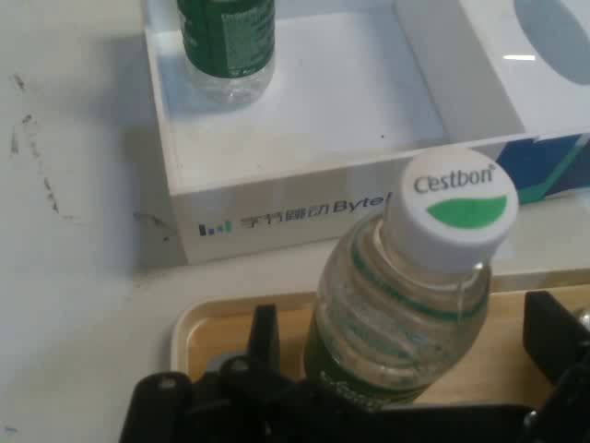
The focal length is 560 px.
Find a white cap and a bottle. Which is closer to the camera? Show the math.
White cap: pixel (452, 211), depth ≈ 13.8 cm
Bottle: pixel (400, 311), depth ≈ 16.3 cm
Comparison: 13.8 < 16.3
Closer to the camera: white cap
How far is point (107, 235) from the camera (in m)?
0.341
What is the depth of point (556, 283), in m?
0.338
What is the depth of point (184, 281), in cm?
33.0
